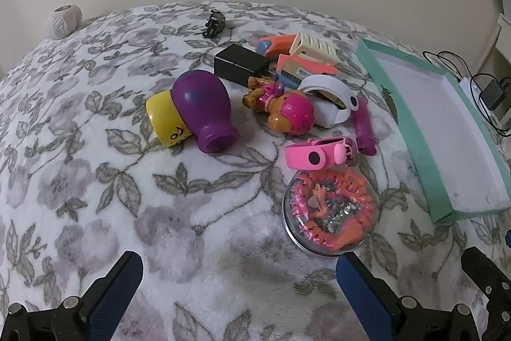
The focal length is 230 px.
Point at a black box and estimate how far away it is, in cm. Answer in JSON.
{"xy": [237, 62], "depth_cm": 21.5}
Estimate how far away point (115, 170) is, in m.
0.184
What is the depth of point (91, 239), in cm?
15.4
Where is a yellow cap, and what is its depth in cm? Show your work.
Position in the image: (168, 125)
Edge pixels: (152, 126), (178, 112)
Apparent size = √((178 - 152)² + (126 - 112)²) = 30 px
True size ≈ 2.2 cm
Distance = focal length · true size / apparent size = 230 · 2.2 / 30 = 16.9 cm
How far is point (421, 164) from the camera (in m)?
0.177
